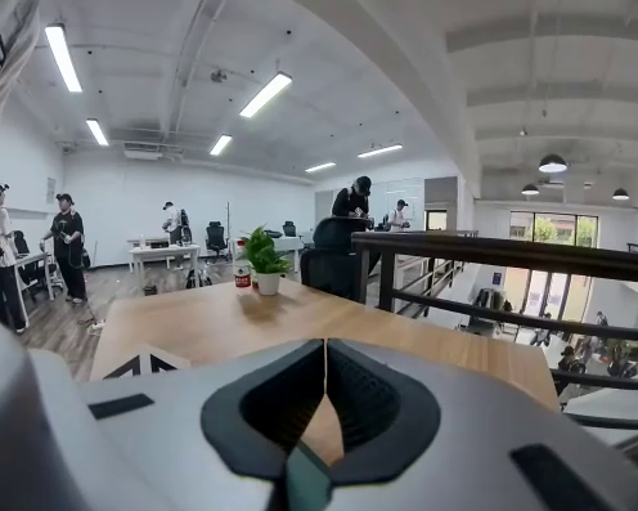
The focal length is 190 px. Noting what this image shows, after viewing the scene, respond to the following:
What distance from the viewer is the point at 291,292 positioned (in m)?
0.850

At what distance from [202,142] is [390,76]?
536.7 cm

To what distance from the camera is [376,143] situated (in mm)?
5063

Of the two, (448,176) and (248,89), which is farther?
(448,176)

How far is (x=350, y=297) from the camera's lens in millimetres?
1045

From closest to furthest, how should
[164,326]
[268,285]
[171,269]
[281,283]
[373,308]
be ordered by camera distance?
[164,326]
[373,308]
[268,285]
[281,283]
[171,269]

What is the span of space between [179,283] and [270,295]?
11.362ft

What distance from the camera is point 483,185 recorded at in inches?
202.89

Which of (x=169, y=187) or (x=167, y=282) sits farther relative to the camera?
(x=169, y=187)

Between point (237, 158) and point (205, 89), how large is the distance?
9.079ft

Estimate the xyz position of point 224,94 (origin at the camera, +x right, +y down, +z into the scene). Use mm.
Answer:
(-1884, -3113, 2883)

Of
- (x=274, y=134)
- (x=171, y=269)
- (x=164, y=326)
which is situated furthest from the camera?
(x=274, y=134)

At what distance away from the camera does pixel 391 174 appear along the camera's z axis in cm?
528.6

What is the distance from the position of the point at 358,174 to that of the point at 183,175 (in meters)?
5.240

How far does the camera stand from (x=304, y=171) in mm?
6184

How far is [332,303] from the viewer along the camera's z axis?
74.0 centimetres

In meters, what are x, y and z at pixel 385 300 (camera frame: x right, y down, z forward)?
(0.278, 0.192, 0.785)

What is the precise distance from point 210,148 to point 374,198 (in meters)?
5.096

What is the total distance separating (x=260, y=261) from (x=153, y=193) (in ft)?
18.249

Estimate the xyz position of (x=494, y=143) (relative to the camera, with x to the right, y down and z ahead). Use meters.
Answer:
(4.628, -2.900, 3.526)

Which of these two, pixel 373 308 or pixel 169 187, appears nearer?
pixel 373 308

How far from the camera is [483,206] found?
17.561 feet

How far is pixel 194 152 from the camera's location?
447.3 cm
